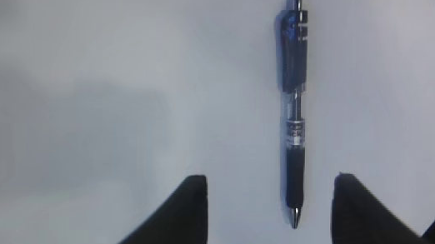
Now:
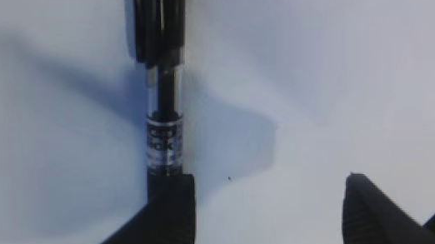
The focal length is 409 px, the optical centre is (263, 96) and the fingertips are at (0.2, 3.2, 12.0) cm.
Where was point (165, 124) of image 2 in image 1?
[297, 122]
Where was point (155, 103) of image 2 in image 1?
[291, 112]
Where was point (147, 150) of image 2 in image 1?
[287, 137]
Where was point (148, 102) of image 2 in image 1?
[287, 111]
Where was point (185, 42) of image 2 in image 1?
[306, 80]
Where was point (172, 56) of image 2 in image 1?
[300, 87]
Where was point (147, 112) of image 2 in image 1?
[287, 117]
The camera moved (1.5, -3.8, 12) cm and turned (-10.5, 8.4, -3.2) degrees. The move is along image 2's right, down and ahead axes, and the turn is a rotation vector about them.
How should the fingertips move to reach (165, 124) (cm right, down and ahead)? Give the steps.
Match in image 1: (297, 122)
Lens distortion: small
With the camera's turn undone = (297, 122) rotated by (10.5, -8.4, 3.2) degrees = (237, 47)
Shift in y = 47 − 124 = -77 px
Pixels from centre = 47 − 96 = -49 px
Depth = (focal length × move down − pixels from centre × move ahead) ÷ shift = (409 × (-3.8) − (-49) × 12) ÷ (-77) = (-1554.2 − (-588)) ÷ (-77) = -966.2 ÷ (-77) = 12.5 cm
Right of the camera = (x − centre x) × depth ÷ focal length = (165 − 263) × 12.5 ÷ 409 = -3.0 cm
Down from the camera = (y − centre y) × depth ÷ focal length = (124 − 96) × 12.5 ÷ 409 = 0.9 cm
From the fingertips = (right, down, depth) − fingertips = (-3.0, 0.9, 12.5) − (0.2, 3.2, 12.0) = (-3.2, -2.3, 0.5) cm
If I closed now, would that point be between the fingertips? no
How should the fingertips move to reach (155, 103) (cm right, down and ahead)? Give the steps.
Match in image 1: (291, 112)
Lens distortion: small
With the camera's turn undone = (291, 112) rotated by (10.5, -8.4, 3.2) degrees = (232, 36)
Shift in x = 232 − 155 = 77 px
Pixels from centre = 232 − 263 = -31 px
Depth = (focal length × move right − pixels from centre × move ahead) ÷ shift = (409 × 1.5 − (-31) × 12) ÷ 77 = (613.5 − (-372)) ÷ 77 = 985.5 ÷ 77 = 12.8 cm
Right of the camera = (x − centre x) × depth ÷ focal length = (155 − 263) × 12.8 ÷ 409 = -3.4 cm
Down from the camera = (y − centre y) × depth ÷ focal length = (103 − 96) × 12.8 ÷ 409 = 0.2 cm
From the fingertips = (right, down, depth) − fingertips = (-3.4, 0.2, 12.8) − (0.2, 3.2, 12.0) = (-3.6, -3.0, 0.8) cm
If I closed now, would that point be between the fingertips? no
